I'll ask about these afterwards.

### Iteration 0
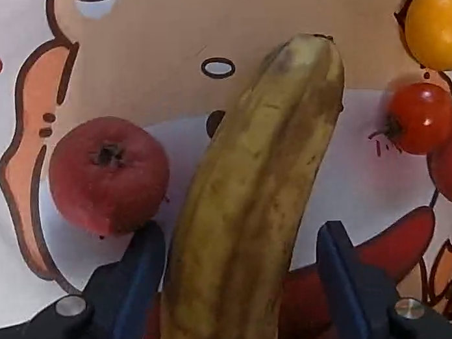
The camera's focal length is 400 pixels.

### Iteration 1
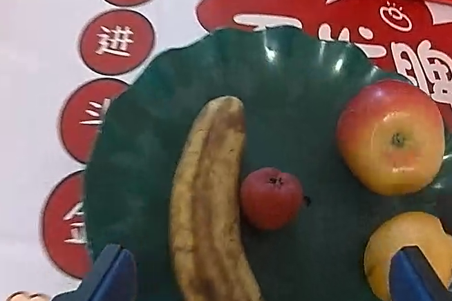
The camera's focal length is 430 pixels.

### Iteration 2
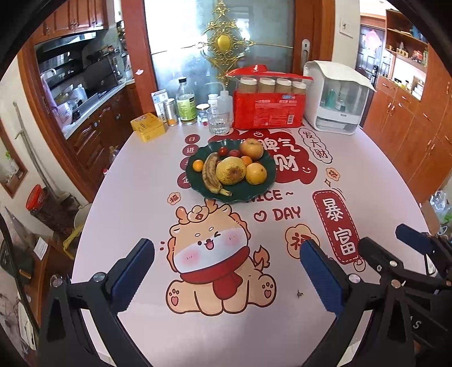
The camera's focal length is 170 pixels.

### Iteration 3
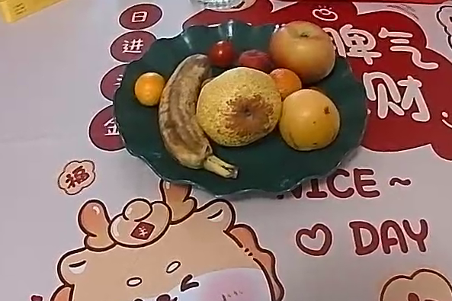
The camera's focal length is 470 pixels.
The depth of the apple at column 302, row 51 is forty-three centimetres.
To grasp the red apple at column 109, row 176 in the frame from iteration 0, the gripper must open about three centimetres.
